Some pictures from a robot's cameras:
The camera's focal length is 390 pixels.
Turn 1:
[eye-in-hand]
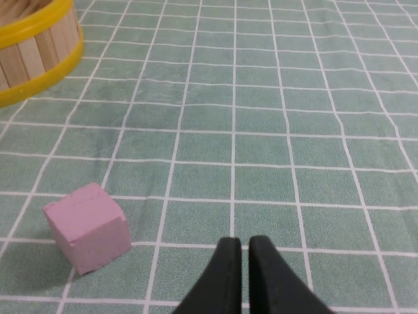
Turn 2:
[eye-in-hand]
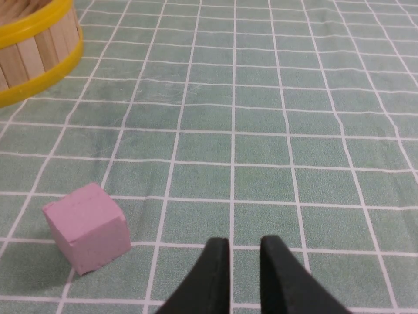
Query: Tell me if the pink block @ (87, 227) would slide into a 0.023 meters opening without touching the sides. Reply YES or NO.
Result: NO
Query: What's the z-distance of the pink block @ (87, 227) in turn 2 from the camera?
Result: 0.221 meters
